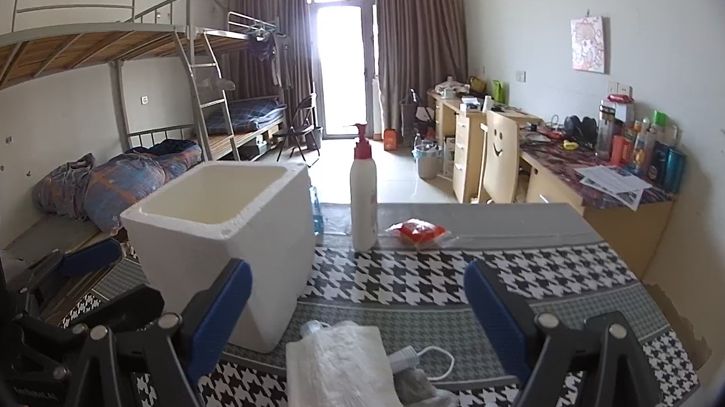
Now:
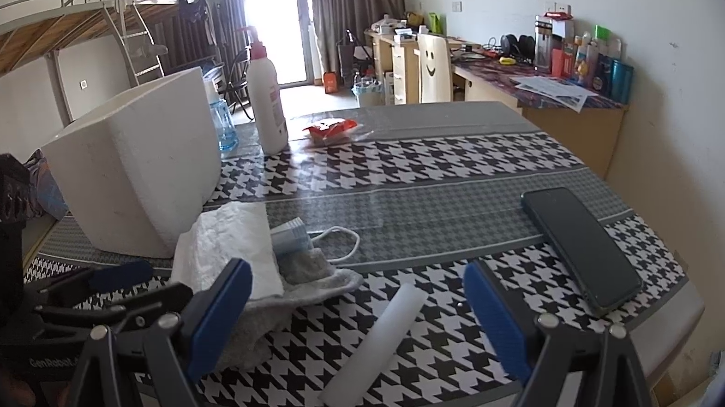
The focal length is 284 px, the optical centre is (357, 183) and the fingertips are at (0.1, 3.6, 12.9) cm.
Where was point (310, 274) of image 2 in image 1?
[415, 393]
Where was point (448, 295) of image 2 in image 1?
out of view
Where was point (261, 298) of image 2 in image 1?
out of view
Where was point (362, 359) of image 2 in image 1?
out of view
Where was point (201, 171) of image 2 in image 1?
[298, 270]
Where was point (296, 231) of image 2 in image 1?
[410, 361]
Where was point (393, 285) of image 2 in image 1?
[479, 402]
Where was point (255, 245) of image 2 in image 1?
[379, 376]
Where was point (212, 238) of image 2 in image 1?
[334, 362]
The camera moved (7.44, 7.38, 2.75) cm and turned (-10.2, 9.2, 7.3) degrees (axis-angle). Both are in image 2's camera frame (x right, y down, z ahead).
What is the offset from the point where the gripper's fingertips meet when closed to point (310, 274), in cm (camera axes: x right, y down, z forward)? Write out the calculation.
Same point in image 1: (415, 393)
Lens distortion: too large to triangulate
Estimated depth: about 20.6 cm
Right of the camera: about -3.6 cm
Down from the camera: about 6.9 cm
Offset = (right, down, depth) - fingertips = (-3.6, 6.9, 20.6) - (0.1, 3.6, 12.9) = (-3.7, 3.3, 7.7) cm
Is that point where the fingertips would close? no
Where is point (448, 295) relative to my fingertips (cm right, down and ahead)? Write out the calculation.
Same point in image 1: out of view, so can't triangulate
Estimated depth: about 19.5 cm
Right of the camera: about 6.9 cm
Down from the camera: about 8.5 cm
Offset = (right, down, depth) - fingertips = (6.9, 8.5, 19.5) - (0.1, 3.6, 12.9) = (6.8, 4.9, 6.6) cm
Is that point where the fingertips would close? no
